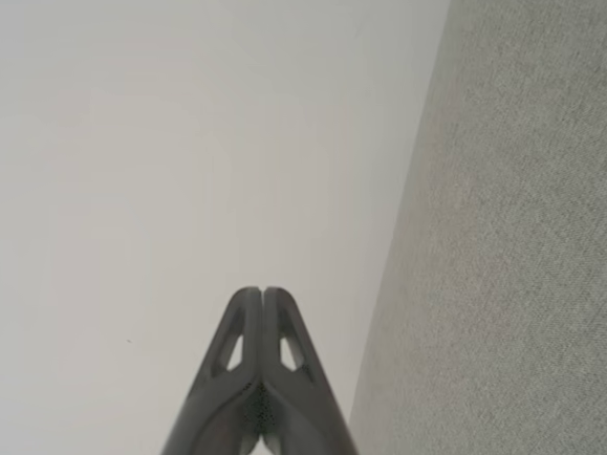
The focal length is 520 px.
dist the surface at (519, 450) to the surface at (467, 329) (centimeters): 7
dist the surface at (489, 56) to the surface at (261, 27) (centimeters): 27
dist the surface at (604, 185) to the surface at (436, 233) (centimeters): 16
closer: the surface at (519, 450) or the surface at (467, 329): surface at (519, 450)
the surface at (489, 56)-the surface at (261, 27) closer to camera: surface at (489, 56)
